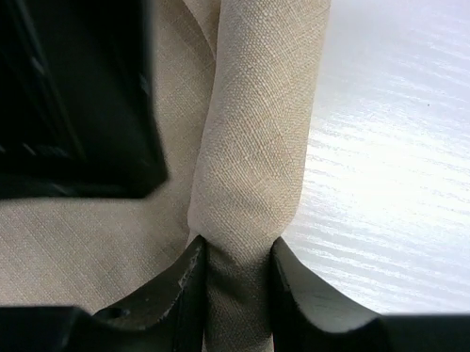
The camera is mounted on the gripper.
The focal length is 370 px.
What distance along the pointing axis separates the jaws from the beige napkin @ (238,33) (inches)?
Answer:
1.8
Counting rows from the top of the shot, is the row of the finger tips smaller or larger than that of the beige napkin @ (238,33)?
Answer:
larger
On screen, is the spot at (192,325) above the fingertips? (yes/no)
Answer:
no
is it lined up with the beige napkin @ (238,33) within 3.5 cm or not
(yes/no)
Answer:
no
